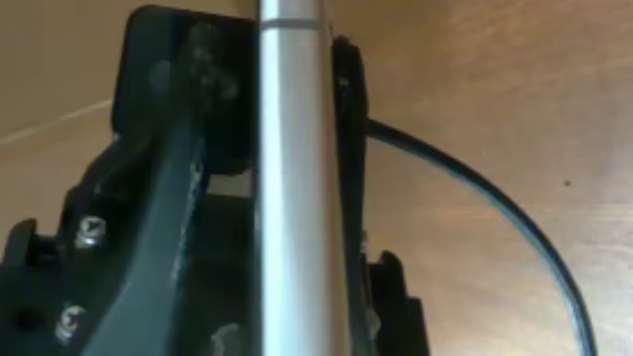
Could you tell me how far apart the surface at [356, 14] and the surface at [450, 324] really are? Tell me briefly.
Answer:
Close to 0.255 m.
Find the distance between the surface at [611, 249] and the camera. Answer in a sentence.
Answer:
The depth is 0.369 m.
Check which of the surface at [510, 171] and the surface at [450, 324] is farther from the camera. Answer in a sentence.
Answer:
The surface at [450, 324] is farther.
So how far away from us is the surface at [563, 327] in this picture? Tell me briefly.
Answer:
Depth: 0.441 m.
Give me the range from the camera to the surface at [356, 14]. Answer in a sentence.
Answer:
That's 0.535 m.
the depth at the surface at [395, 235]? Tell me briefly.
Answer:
Estimated at 0.637 m.
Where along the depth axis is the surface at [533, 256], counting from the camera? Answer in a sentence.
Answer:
The surface at [533, 256] sits about 0.440 m away.
